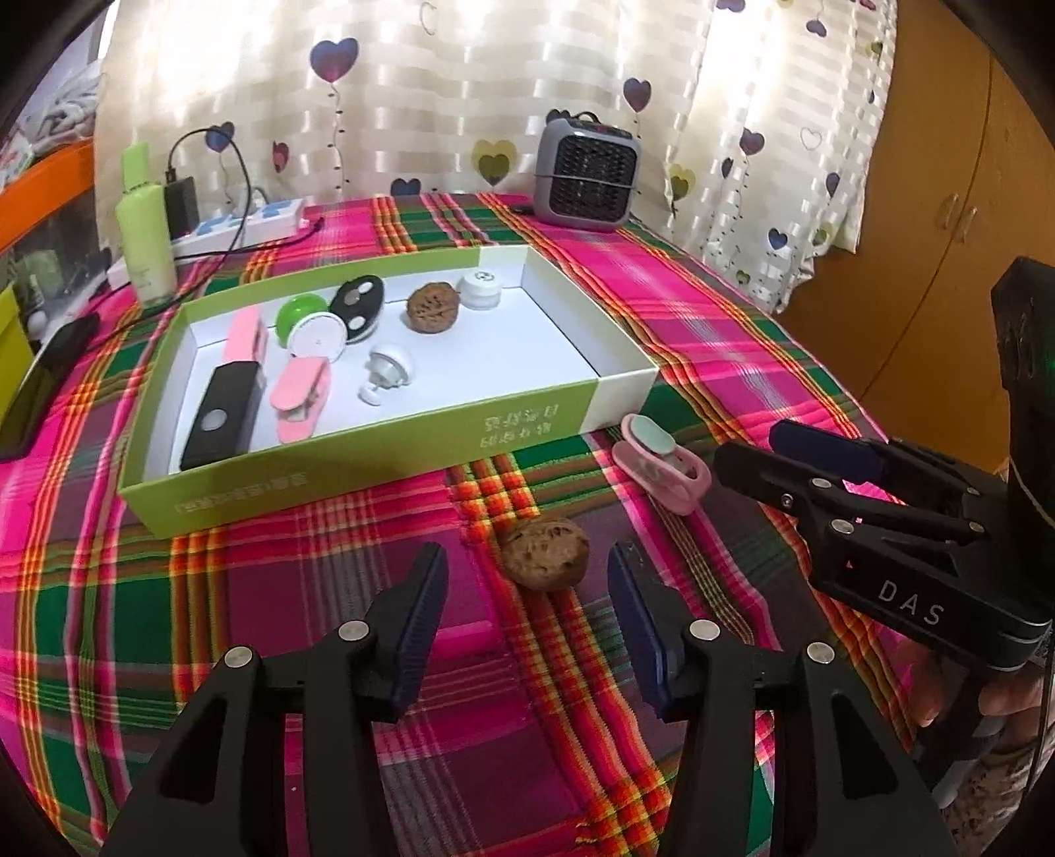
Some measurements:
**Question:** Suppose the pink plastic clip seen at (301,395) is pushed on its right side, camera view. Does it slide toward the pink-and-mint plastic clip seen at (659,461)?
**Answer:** No

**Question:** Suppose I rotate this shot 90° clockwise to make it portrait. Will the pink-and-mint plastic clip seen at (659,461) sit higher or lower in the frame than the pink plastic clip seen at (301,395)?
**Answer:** Lower

